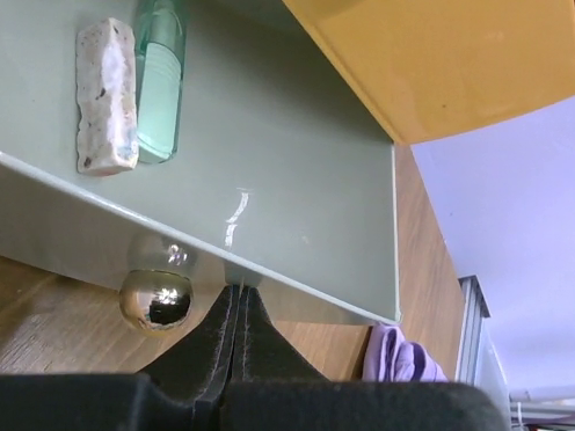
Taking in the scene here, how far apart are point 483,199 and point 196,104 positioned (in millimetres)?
538

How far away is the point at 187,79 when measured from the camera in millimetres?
217

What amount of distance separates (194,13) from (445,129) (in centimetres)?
13.4

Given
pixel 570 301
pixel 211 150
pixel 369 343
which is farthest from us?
pixel 570 301

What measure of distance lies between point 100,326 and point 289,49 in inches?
6.90

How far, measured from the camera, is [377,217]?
22.2cm

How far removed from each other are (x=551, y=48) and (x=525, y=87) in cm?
2.1

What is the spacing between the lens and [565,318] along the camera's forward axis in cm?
72.0

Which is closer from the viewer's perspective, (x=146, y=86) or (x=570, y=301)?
(x=146, y=86)

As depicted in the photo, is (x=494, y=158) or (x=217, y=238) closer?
(x=217, y=238)

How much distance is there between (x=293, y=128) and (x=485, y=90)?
9.4 cm

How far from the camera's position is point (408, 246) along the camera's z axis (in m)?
0.521

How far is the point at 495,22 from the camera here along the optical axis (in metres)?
0.162

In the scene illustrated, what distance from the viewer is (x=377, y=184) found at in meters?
0.229

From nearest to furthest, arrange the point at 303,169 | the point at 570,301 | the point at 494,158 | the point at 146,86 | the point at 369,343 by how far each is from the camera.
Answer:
the point at 146,86
the point at 303,169
the point at 369,343
the point at 494,158
the point at 570,301

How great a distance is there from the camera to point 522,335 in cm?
77.0

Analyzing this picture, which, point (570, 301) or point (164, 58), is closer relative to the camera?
point (164, 58)

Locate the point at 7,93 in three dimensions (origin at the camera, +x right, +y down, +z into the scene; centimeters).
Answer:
(-9.5, -4.2, 15.0)

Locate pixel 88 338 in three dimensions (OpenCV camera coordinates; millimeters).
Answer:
(-81, 50, 177)

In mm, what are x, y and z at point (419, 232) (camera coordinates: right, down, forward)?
(159, 21, 562)

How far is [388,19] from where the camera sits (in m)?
0.162

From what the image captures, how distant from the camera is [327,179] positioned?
237 mm

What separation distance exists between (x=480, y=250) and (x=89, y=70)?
657 millimetres
